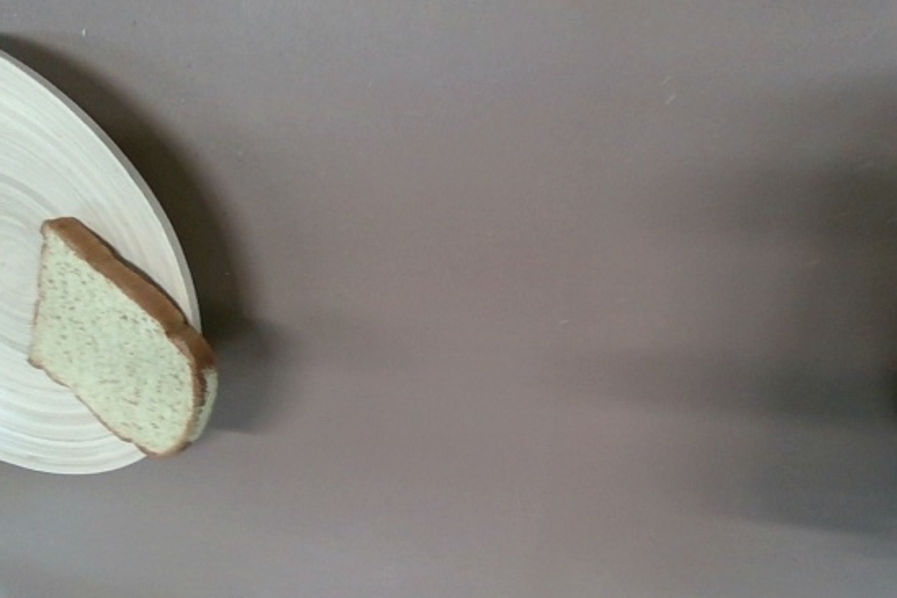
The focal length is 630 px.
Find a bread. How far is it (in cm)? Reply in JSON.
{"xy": [111, 337], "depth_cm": 39.3}
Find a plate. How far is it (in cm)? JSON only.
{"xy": [33, 160], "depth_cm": 37.8}
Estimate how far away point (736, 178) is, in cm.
33.2
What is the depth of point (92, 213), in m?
0.387
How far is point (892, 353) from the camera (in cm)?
36.1
